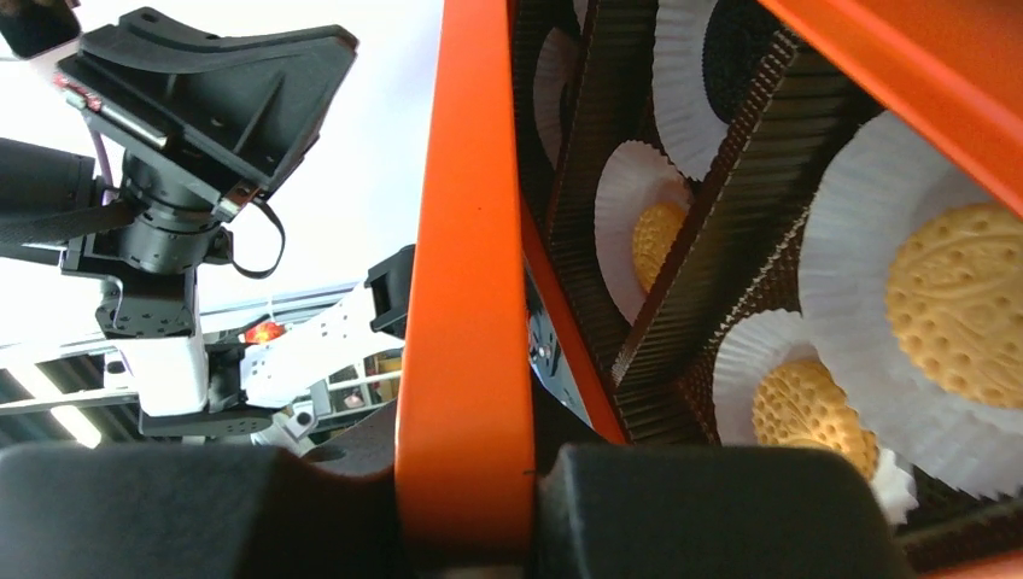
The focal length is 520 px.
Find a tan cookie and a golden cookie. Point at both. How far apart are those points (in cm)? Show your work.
Tan cookie: at (659, 223), depth ≈ 24.6 cm
Golden cookie: at (953, 300), depth ≈ 12.1 cm
Difference across the image ≈ 4.7 cm
Depth difference = 24.6 − 12.1 = 12.5 cm
Total distance = √(difference across the image² + depth difference²) = √(4.7² + 12.5²) = 13.4 cm
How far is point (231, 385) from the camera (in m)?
0.55
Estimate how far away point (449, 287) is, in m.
0.07
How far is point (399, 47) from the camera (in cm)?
64.3
